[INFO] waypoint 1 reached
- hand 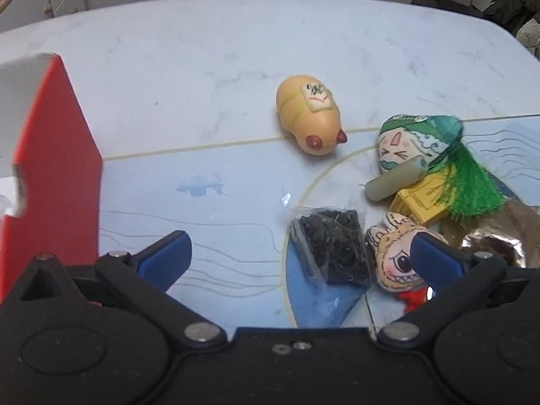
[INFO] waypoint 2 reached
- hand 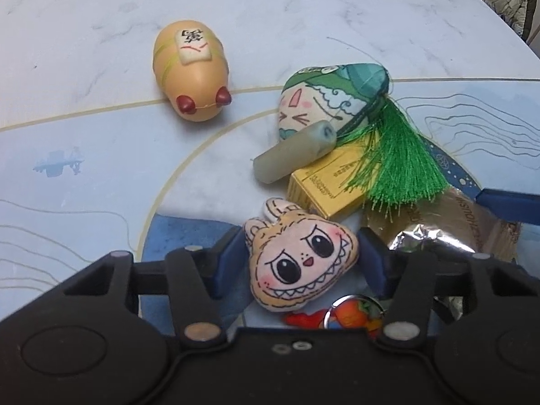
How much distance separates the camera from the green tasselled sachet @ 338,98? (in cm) 18.0 cm
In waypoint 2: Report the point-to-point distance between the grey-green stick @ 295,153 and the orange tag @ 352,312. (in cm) 8.2 cm
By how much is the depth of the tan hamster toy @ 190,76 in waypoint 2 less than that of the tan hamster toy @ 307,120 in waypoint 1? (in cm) 7.6 cm
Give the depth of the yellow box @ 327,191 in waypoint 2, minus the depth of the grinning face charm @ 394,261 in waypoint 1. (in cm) -3.3 cm
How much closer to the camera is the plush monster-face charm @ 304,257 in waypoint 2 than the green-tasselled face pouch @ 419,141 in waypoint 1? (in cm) 11.4 cm
